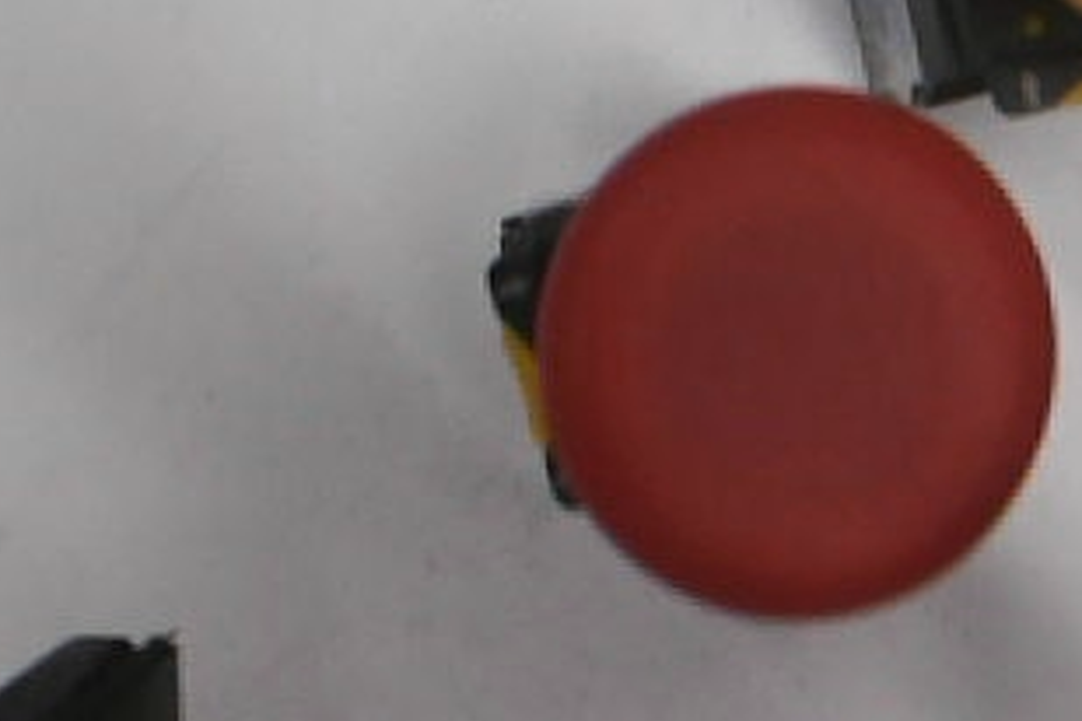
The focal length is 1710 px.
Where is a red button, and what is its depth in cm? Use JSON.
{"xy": [793, 309], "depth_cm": 12.4}
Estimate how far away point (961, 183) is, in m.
0.126
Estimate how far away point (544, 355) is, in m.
0.127
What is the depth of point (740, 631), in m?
0.203
